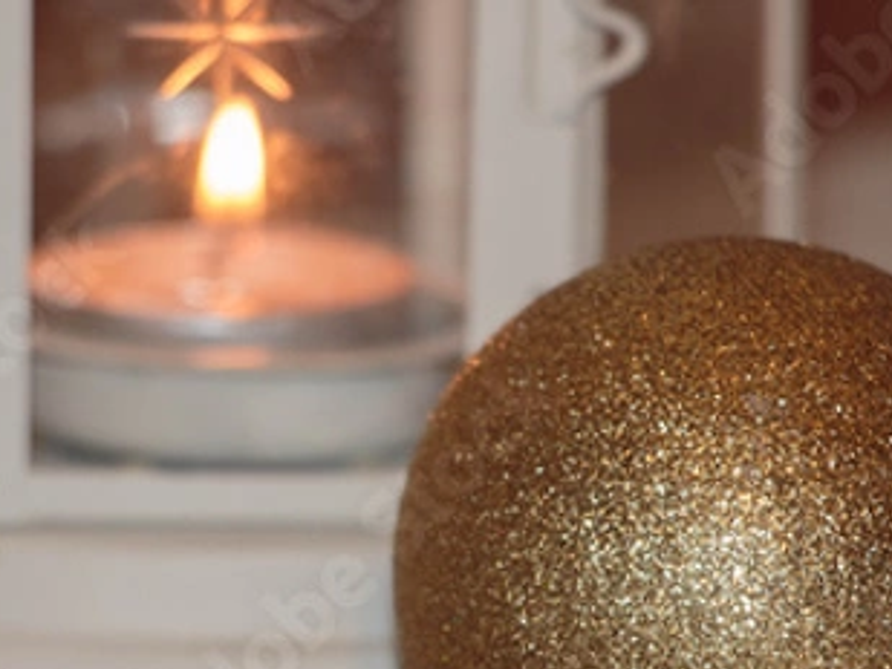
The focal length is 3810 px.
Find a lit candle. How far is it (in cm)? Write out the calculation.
Pixel: (235, 330)
Opposite edges: (38, 315), (457, 341)
Size in the image = √((457 - 38)² + (341 - 315)²) = 420 px
Real size ≈ 4.1 cm
Distance from the camera = focal length · real size / size in the image = 3810 · 4.1 / 420 = 37.2 cm
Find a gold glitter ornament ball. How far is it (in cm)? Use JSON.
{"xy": [743, 557], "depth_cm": 31.5}
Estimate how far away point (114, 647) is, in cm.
36.0
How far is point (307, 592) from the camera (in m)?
0.360
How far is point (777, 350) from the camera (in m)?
0.322
